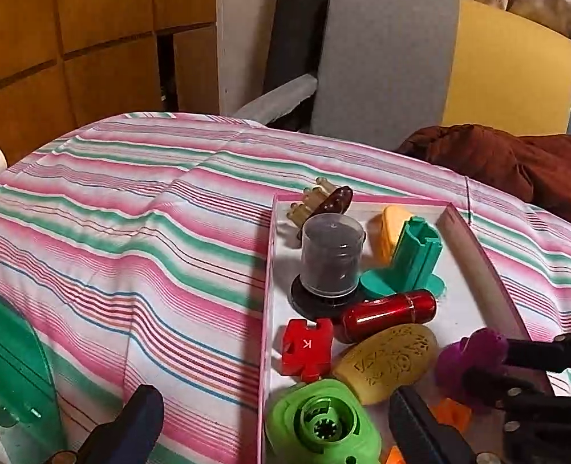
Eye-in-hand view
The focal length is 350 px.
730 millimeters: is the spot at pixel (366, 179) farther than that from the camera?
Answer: No
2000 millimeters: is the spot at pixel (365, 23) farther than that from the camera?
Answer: No
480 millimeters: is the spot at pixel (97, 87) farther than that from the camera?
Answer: Yes
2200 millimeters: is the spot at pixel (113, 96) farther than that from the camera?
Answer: No
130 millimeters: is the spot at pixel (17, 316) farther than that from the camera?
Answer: Yes
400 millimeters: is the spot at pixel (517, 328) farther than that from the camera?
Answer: No
